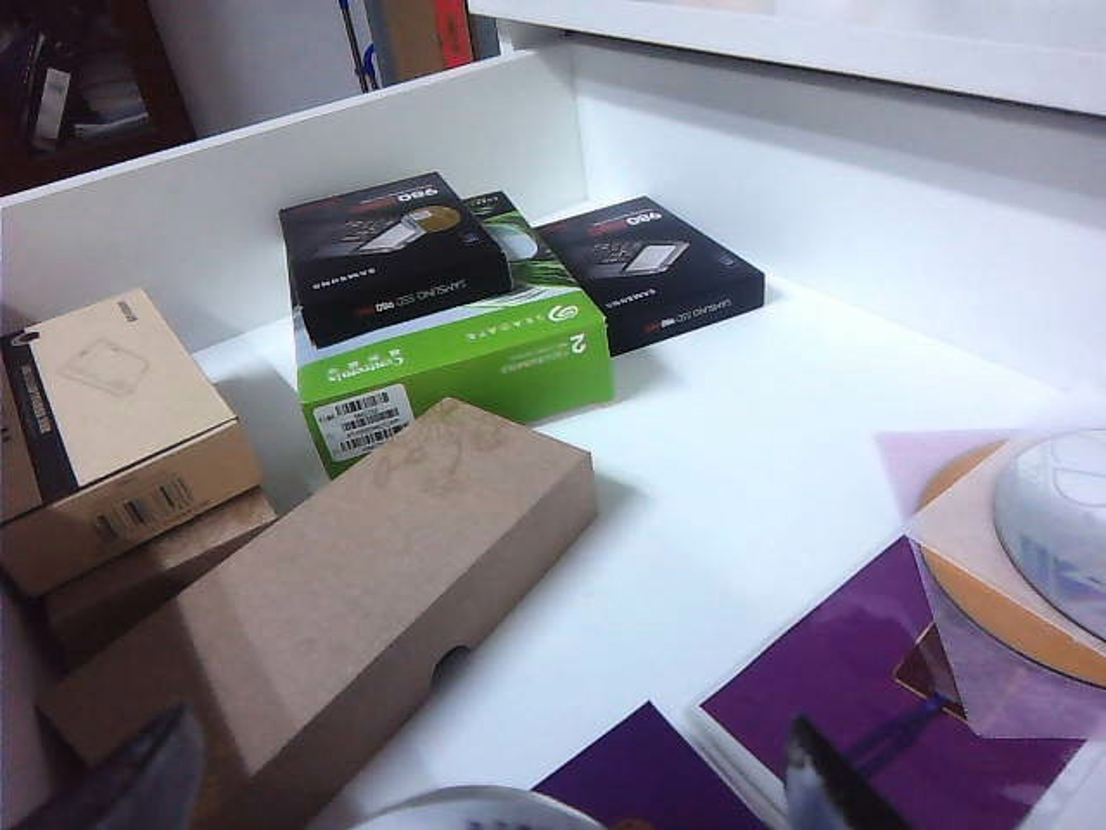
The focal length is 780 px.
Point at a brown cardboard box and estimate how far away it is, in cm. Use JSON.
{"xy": [330, 623], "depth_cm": 25.5}
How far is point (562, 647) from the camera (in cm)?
27.8
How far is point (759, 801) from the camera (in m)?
0.222
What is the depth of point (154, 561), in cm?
29.2
